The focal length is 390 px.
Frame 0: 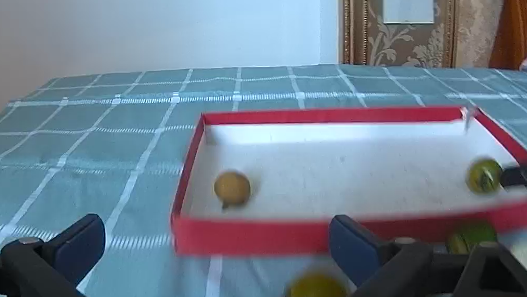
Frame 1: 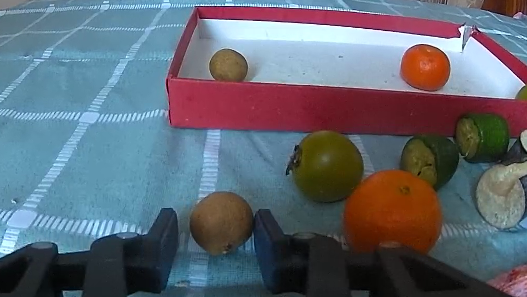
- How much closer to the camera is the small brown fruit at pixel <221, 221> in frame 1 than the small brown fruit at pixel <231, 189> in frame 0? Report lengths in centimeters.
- 15 cm.
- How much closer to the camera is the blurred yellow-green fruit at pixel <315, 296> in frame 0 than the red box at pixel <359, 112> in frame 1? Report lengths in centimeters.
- 5 cm.
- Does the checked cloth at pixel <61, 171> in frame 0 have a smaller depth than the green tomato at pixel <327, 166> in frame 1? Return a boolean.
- False
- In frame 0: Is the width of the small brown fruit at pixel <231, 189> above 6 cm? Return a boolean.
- False
